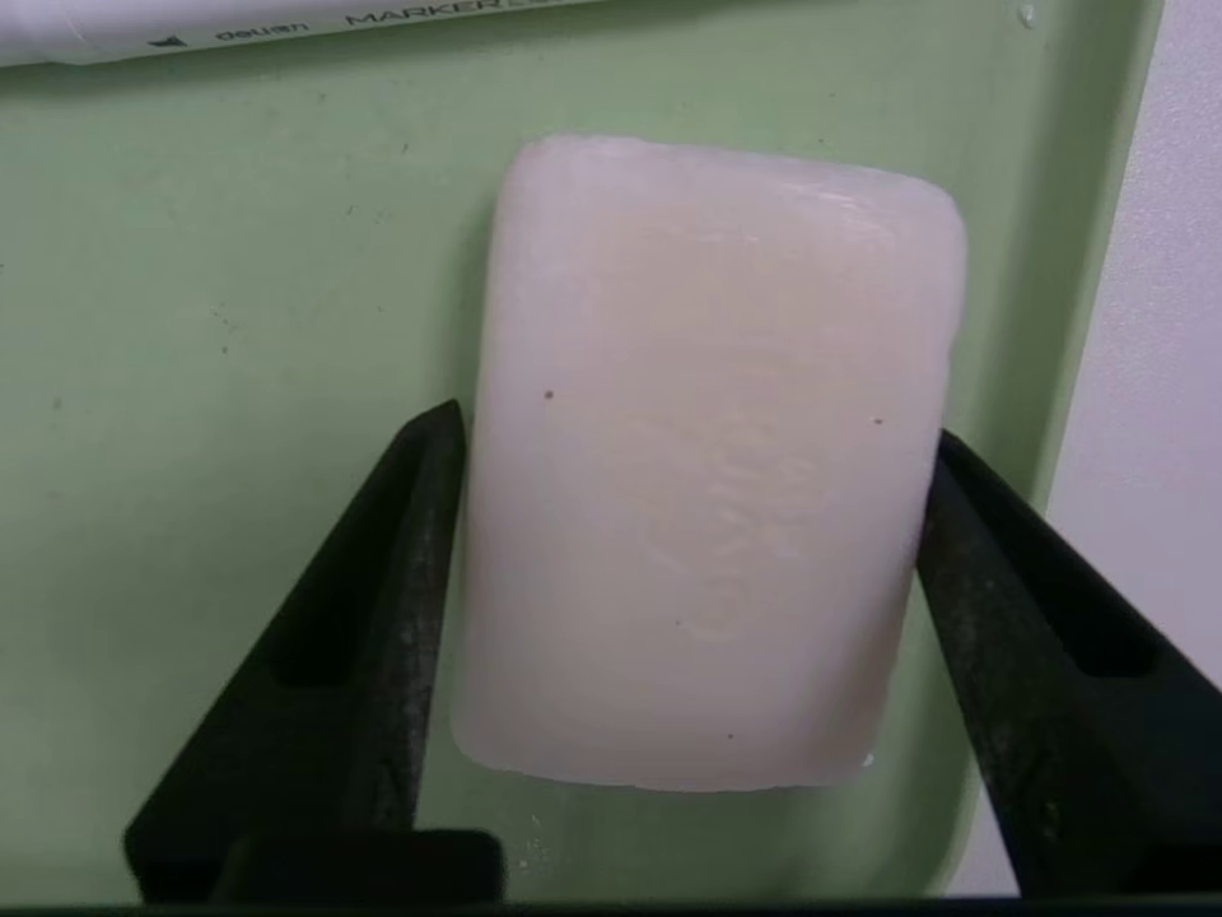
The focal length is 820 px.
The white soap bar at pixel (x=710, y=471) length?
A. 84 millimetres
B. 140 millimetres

A

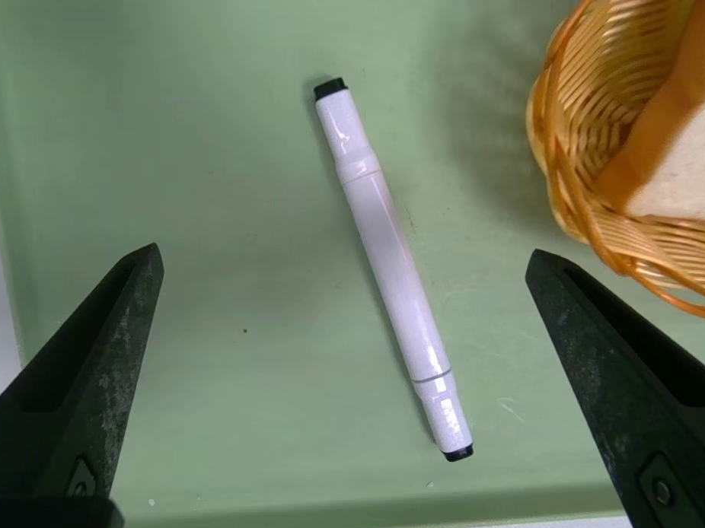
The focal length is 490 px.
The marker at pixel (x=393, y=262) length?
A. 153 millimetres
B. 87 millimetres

A

